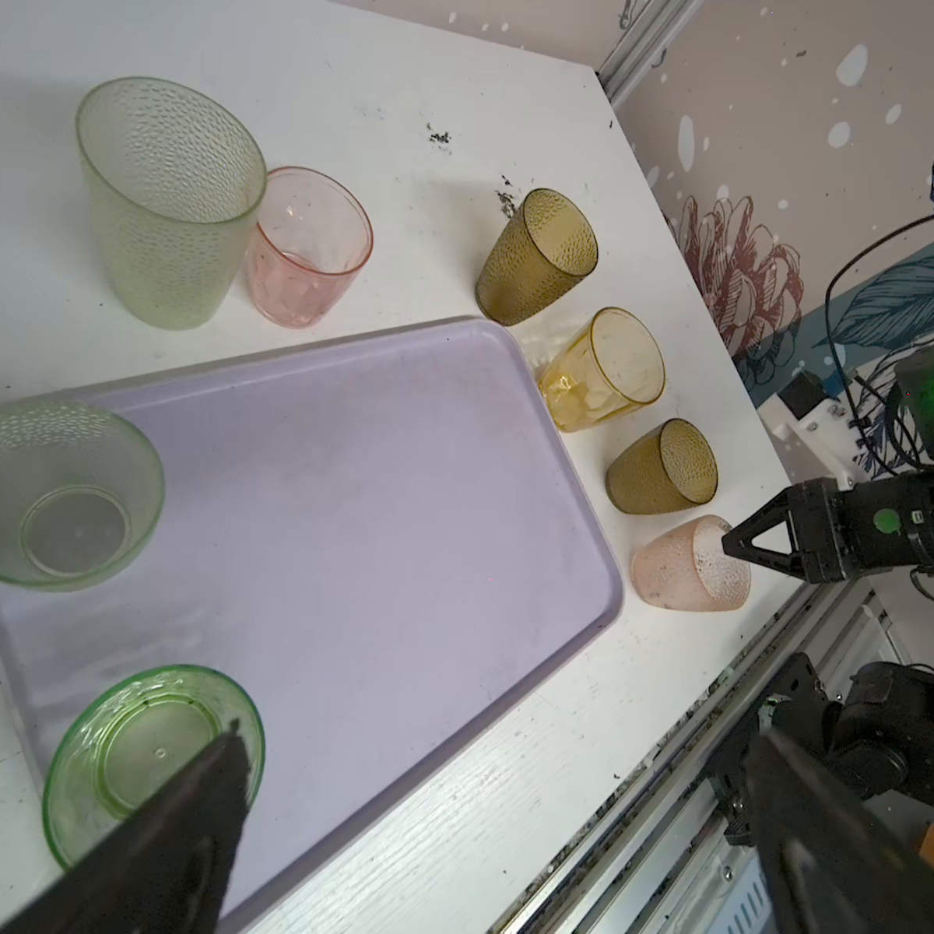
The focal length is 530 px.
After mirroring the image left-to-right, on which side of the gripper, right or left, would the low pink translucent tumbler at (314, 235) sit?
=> right
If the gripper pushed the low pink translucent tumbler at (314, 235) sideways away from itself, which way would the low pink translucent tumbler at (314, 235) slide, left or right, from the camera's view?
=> left
